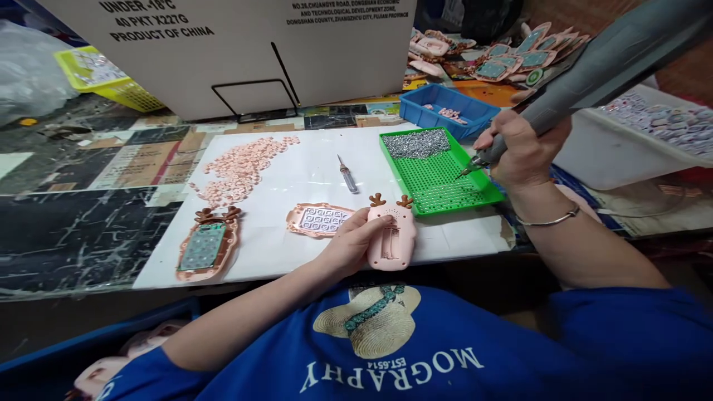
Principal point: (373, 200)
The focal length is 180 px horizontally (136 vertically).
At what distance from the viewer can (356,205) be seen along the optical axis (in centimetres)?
31.9

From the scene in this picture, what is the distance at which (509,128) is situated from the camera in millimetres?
166

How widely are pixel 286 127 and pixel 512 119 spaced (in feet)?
1.49

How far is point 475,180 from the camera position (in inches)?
12.94

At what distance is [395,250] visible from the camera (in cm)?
23.9

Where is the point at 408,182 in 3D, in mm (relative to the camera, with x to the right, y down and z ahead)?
(66, -44, 328)

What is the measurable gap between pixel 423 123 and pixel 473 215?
30.3 cm

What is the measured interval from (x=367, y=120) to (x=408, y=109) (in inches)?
4.04

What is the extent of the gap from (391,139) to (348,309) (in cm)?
38.1

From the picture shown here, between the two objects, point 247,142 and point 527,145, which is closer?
point 527,145

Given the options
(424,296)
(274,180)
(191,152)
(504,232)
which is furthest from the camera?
(191,152)

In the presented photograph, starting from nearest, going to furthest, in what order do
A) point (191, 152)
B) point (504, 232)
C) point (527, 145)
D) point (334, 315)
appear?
point (527, 145) → point (334, 315) → point (504, 232) → point (191, 152)

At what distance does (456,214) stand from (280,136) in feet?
1.44

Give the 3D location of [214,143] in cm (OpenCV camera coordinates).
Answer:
(-36.3, -17.2, 40.3)

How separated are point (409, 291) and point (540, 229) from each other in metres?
0.20

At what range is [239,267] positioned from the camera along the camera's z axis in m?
0.26

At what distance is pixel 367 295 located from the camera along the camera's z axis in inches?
8.61

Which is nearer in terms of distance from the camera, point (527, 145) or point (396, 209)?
point (527, 145)

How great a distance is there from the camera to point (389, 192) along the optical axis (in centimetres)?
33.2

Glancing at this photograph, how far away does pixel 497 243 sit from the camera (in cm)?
27.7

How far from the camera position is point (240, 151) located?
1.250 ft

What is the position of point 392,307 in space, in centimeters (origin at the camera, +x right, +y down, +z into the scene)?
(2.3, 16.0, 19.8)
